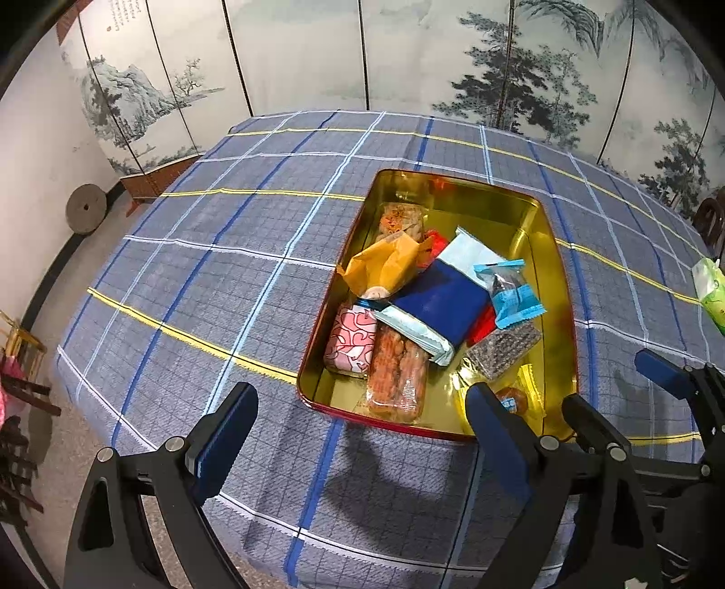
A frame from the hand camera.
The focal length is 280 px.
What's the camera's distance to the point at (177, 152)? Measure in metres.
Answer:
The estimated depth of the point at (177, 152) from the camera is 1.161m.
Distance of the point at (417, 440) from camera < 0.23m?
Answer:
Yes
Give the depth of the point at (381, 536) relative to the camera. Measure in metres.
Answer:
Seen from the camera, the point at (381, 536) lies at a depth of 0.139m.
Taking 0.36m as the threshold, is the point at (259, 451) beyond it from the camera?
Answer:
No
Order the point at (444, 89) and the point at (549, 332) by distance to the camera: which is closest?
Answer:
Of the point at (444, 89) and the point at (549, 332), the shallower in depth is the point at (549, 332).
The point at (417, 440) from the point at (549, 332), distance? Measure in metres.
Answer:
From the point at (417, 440) to the point at (549, 332) it is 0.139m.
